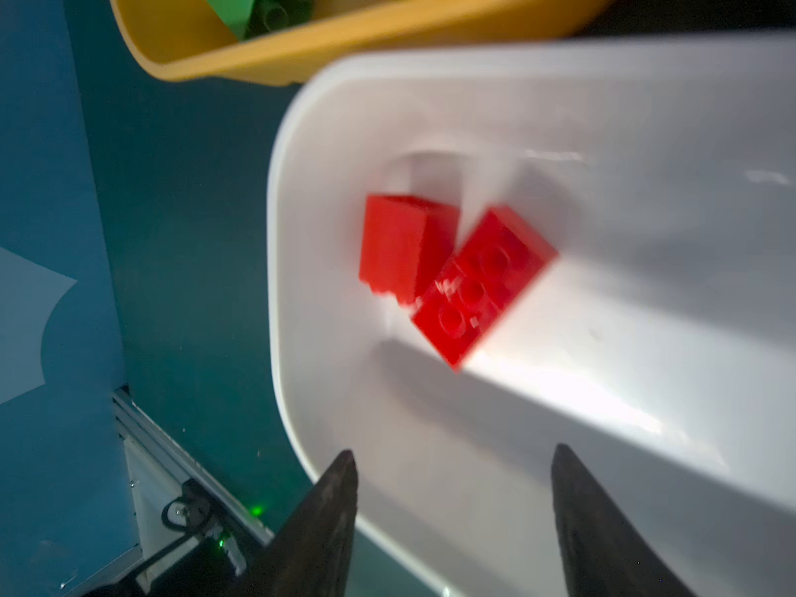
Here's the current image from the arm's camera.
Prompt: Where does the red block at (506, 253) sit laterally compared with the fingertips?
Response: 2.4 centimeters right, approximately.

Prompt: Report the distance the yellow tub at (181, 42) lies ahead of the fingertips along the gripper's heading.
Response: 13.7 centimeters from the fingertips.

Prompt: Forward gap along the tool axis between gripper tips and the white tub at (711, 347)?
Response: Looks like 3.3 centimeters.

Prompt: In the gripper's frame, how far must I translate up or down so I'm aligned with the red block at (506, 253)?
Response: You'd move 3.7 centimeters up.

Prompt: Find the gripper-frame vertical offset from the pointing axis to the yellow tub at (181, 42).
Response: It's 10.9 centimeters up in the gripper's frame.

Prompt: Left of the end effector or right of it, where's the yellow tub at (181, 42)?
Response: For the yellow tub at (181, 42), it's left.

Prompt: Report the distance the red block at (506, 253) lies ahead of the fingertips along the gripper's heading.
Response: 5.5 centimeters along the approach axis.

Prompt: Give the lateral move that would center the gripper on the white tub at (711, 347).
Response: About 9.5 centimeters right, I think.

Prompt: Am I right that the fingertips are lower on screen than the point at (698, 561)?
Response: No.

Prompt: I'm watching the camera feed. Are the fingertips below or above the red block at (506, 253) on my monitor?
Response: In the photo, the fingertips are below the red block at (506, 253).

